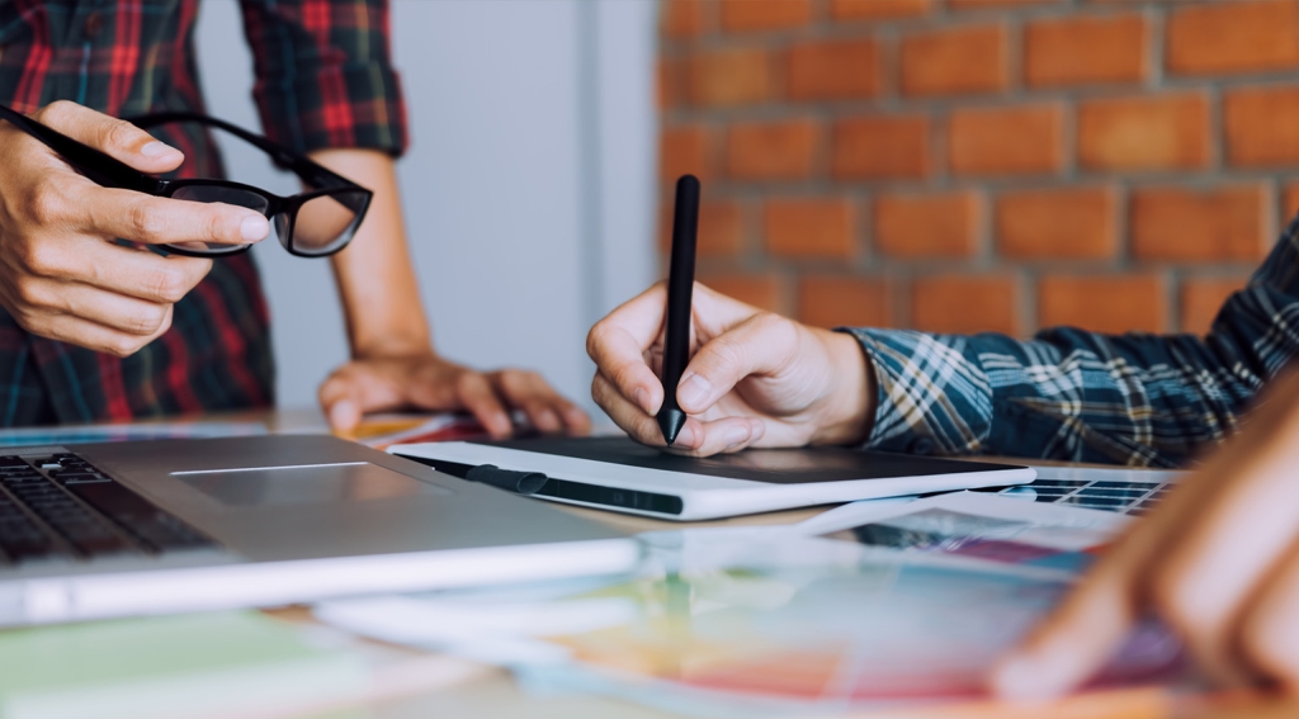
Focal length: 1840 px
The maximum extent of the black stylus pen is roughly 5.7 inches.
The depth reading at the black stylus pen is 38.3 inches.
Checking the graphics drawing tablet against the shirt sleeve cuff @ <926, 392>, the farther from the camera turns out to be the shirt sleeve cuff.
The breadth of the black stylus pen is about 0.4 inches.
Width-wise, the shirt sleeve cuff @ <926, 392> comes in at 4.0 inches.
